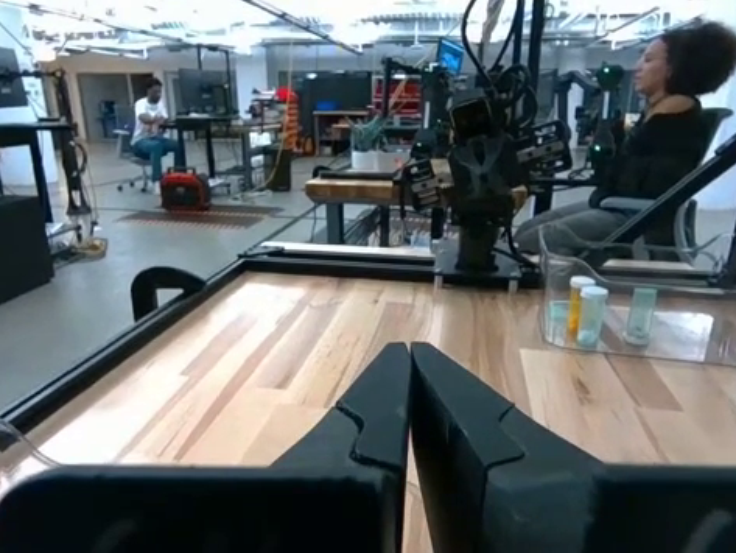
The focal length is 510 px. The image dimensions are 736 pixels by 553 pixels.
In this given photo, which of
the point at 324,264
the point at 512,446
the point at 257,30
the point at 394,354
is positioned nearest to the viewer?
the point at 512,446

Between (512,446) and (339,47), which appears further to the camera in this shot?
(339,47)

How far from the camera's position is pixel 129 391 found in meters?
0.473

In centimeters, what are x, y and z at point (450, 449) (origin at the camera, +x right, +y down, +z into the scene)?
(1.2, 2.5, 7.1)

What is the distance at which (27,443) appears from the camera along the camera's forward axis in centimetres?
39.6

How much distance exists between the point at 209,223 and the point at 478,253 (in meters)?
4.376

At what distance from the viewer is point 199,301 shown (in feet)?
2.237

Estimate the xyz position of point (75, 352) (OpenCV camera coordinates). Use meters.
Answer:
(-1.379, 0.360, 2.365)

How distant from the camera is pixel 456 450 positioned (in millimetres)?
69

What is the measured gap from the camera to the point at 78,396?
46.4 cm

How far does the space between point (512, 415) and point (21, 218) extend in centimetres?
368.7

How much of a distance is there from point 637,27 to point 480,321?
4.200 metres

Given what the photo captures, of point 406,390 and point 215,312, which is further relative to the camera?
point 215,312

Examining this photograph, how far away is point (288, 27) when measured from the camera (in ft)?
15.540

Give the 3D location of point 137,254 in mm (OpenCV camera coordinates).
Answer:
(-1758, -166, 3845)

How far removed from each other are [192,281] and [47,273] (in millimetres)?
3186

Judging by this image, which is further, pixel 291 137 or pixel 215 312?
pixel 291 137

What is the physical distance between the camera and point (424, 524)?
1.058 ft

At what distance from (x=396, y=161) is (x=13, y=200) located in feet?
8.010

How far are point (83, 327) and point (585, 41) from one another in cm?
402.4

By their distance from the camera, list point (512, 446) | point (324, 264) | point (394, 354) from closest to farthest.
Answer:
1. point (512, 446)
2. point (394, 354)
3. point (324, 264)

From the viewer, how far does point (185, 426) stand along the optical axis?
42.2 cm

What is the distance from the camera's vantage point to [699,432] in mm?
411
